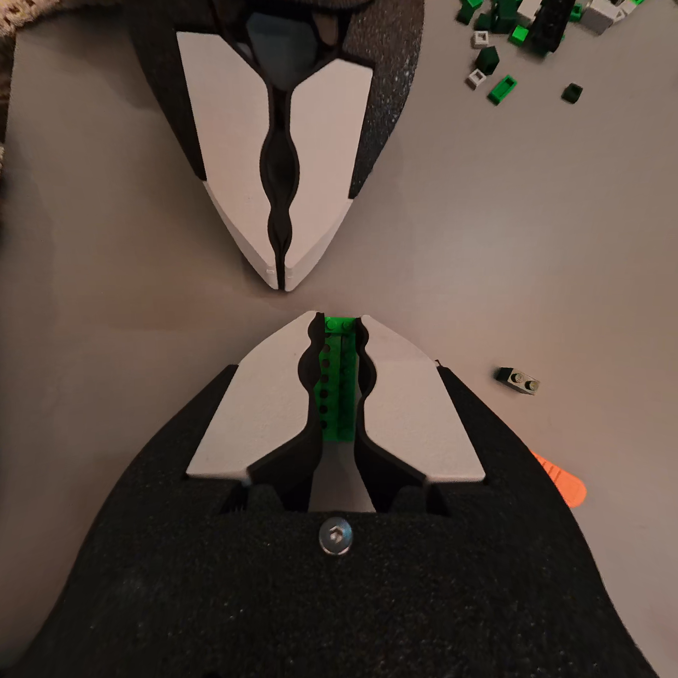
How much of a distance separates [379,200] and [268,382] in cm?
12.7

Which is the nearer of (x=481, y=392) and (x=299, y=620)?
(x=299, y=620)

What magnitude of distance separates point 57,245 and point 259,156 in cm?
13.5

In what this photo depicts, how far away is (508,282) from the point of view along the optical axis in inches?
6.33

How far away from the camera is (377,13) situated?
8.8cm

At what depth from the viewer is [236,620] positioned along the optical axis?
0.132 feet

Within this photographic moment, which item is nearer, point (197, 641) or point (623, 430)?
point (197, 641)

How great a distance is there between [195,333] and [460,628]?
156 mm

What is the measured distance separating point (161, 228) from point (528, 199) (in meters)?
0.209

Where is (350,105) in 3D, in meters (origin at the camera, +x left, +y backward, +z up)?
(-0.004, -0.101, 0.083)

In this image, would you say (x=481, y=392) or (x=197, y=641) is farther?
(x=481, y=392)

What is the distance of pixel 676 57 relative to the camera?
17.2 cm

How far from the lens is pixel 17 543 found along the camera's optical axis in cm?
14.5

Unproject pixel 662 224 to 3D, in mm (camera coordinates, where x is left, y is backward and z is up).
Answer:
(-187, -165, 66)

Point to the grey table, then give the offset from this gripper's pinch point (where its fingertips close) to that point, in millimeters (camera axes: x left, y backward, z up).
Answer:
(513,238), offset (-100, -19, 48)

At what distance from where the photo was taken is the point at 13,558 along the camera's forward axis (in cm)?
14.4

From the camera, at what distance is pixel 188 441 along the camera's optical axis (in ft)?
0.227

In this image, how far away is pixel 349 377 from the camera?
0.489ft
